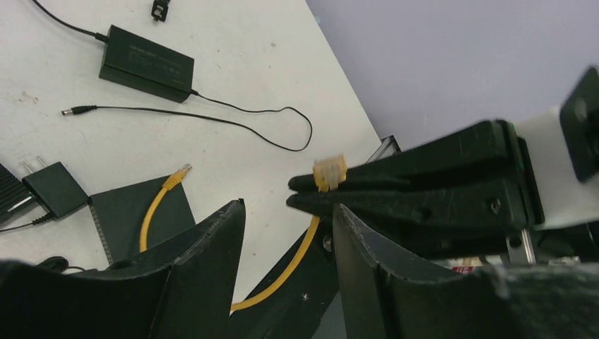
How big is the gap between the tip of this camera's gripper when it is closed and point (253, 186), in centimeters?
34.8

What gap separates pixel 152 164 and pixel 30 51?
0.573 ft

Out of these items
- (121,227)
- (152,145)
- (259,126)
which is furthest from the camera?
(259,126)

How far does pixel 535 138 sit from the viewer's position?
155 millimetres

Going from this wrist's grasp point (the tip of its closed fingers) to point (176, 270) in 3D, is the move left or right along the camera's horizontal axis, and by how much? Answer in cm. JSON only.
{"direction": "left", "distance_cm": 2.3}

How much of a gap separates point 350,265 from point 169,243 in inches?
2.19

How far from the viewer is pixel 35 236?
0.992 feet

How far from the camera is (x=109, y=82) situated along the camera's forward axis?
38.2cm

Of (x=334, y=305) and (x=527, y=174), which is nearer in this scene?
(x=527, y=174)

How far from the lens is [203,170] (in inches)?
17.31

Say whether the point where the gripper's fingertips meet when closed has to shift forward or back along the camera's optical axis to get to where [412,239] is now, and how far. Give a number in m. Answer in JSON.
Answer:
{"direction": "forward", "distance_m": 0.031}

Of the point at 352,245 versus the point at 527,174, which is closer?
the point at 352,245

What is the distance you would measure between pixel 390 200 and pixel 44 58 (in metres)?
0.406

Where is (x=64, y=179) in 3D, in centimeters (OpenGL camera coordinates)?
(-23.8, -0.6, -30.8)

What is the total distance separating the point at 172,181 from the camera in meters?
0.379

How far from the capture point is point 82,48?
0.370 metres

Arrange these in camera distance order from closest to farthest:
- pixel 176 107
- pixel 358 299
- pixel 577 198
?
pixel 358 299, pixel 577 198, pixel 176 107

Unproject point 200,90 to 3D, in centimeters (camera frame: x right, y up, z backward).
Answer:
(-14.8, 12.6, -46.6)

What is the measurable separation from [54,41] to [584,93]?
1.571ft

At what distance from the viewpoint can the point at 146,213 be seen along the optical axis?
1.156 ft

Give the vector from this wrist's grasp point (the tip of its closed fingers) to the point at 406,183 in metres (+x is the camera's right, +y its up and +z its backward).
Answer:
(0.068, 0.011, -0.026)

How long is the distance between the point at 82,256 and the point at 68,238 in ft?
0.081

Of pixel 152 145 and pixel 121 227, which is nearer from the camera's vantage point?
pixel 121 227

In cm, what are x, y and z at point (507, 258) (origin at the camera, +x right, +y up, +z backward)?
(10.5, -4.2, -15.2)

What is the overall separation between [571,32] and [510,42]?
0.085 metres

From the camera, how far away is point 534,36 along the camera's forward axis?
546 millimetres

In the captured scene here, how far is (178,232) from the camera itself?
0.372m
